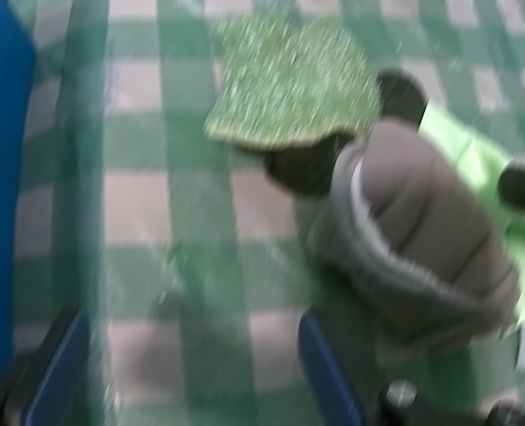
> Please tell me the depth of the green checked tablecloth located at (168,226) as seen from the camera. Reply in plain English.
It's roughly 179 millimetres from the lens.
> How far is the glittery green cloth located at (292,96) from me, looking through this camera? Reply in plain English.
171 millimetres from the camera.
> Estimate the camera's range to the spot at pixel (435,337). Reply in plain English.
152 millimetres from the camera.
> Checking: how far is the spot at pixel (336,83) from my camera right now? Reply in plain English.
Roughly 172 millimetres from the viewpoint.
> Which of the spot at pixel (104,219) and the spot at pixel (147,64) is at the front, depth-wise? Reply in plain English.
I'd say the spot at pixel (104,219).
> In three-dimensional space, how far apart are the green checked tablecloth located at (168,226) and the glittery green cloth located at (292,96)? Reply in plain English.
That's roughly 81 millimetres.
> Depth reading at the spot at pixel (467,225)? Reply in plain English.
It's about 152 millimetres away.
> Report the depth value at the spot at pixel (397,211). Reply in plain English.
156 millimetres.
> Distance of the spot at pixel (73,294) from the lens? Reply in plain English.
It's 161 millimetres away.
